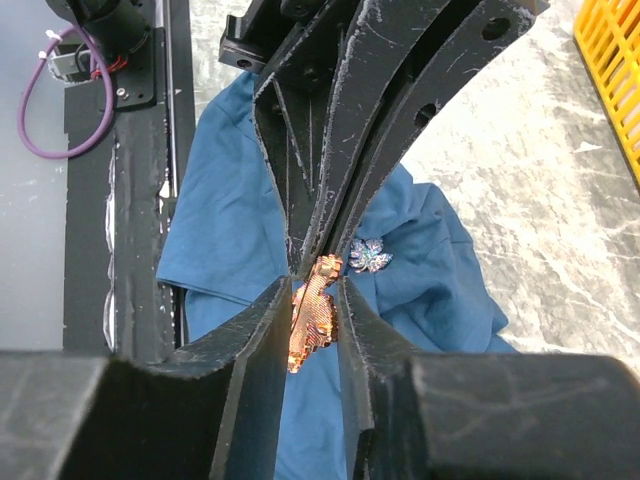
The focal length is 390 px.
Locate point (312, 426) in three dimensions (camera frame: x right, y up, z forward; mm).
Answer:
(-13, -166, 345)

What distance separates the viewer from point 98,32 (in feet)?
1.439

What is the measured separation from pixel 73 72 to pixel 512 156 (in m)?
0.532

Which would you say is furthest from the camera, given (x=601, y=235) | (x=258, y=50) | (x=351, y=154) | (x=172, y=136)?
(x=172, y=136)

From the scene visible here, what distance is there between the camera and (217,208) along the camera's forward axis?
0.413 meters

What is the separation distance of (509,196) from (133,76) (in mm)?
455

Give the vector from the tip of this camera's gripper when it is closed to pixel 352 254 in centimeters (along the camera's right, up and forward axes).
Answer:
(2.8, 0.3, 21.0)

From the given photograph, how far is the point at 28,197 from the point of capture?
445mm

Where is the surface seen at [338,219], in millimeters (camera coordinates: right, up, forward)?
(4, 7, 151)

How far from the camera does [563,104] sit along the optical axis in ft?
1.394

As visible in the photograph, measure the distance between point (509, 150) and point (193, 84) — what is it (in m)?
0.373

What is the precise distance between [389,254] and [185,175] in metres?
0.237

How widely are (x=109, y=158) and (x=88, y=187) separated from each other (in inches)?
1.59

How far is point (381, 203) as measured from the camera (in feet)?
1.138

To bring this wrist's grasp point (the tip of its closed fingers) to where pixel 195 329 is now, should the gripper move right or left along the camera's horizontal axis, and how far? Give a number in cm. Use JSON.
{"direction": "left", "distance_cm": 12.4}

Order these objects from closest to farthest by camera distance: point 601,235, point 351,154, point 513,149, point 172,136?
point 351,154
point 601,235
point 513,149
point 172,136

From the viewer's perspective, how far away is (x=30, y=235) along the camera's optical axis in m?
0.431

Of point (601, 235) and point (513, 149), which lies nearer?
point (601, 235)

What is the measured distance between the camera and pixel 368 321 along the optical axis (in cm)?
9.8

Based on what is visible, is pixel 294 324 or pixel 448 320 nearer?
pixel 294 324

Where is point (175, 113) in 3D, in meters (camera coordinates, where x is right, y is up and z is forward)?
(-0.181, 0.148, 0.466)

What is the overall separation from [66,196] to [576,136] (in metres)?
0.565

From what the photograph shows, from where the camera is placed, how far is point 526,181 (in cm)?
40.4

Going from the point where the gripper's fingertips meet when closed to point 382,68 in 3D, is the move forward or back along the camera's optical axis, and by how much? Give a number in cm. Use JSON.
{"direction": "back", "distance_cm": 3.3}

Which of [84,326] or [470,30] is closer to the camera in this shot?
[470,30]

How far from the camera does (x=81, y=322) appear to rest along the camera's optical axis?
1.305ft

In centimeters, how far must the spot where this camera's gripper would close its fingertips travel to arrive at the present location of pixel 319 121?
6.3
